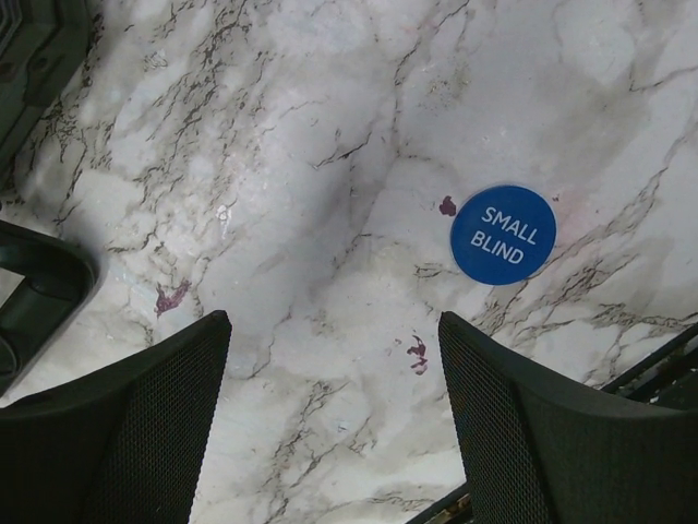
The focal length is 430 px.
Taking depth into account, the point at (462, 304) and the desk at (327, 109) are 11.5cm apart.
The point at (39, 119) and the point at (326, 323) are 16.1cm apart.
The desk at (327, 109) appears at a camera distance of 18.4cm.
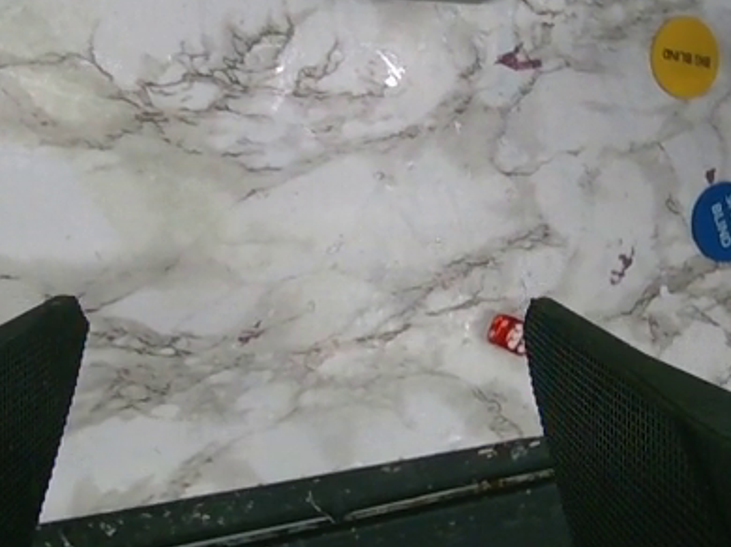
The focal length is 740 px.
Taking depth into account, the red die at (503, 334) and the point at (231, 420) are 15.0cm apart.
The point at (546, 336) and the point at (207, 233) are 23.8cm apart.
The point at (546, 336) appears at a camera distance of 13.9cm.
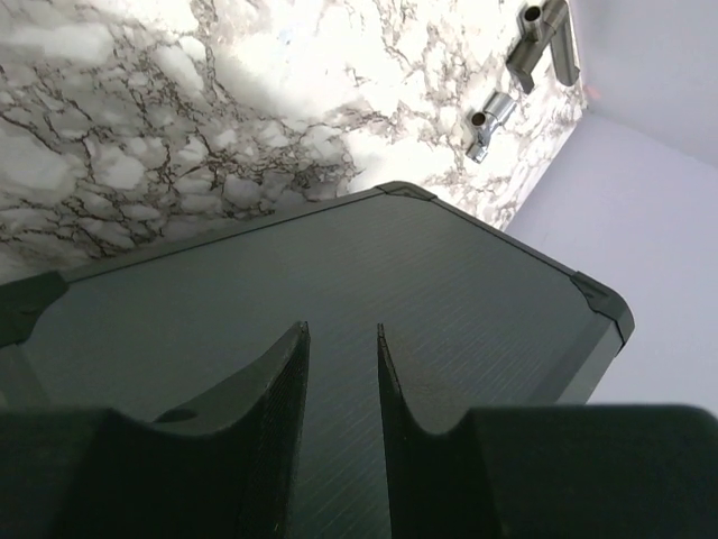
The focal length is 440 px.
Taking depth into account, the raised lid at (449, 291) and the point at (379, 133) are 20.2cm apart.
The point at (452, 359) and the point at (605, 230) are 79.9cm apart.
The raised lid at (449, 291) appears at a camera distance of 27.6cm.
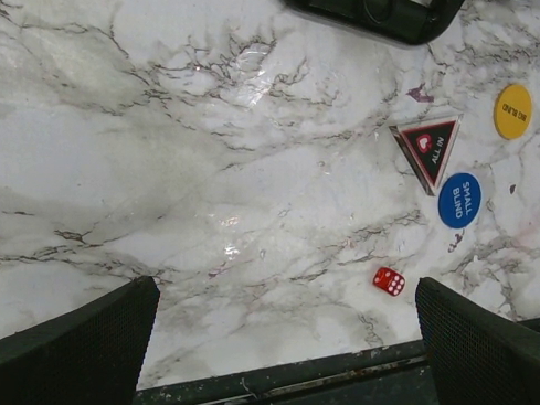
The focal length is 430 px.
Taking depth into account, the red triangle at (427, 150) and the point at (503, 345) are 27.4cm apart.
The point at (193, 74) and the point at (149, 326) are 16.5cm apart.
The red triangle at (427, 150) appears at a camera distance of 33.6cm.
